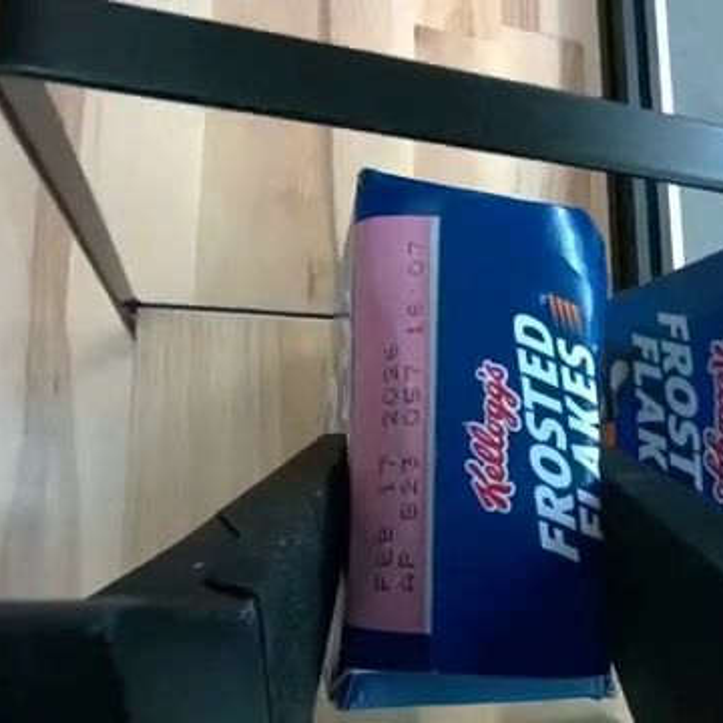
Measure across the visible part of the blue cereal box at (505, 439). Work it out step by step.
Actual size ≈ 3.6 cm
Edge pixels: (348, 439), (599, 439)
Size in pixels = 599 - 348 = 251 px
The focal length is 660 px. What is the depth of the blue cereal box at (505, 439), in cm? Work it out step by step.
Depth = focal length * actual size / size in pixels = 660 * 3.6 / 251 = 9.5 cm
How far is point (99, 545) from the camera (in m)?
0.228
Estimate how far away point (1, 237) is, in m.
0.233
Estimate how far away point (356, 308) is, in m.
0.094
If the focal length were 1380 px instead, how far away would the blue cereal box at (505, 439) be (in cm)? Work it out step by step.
Depth = focal length * actual size / size in pixels = 1380 * 3.6 / 251 = 19.8 cm
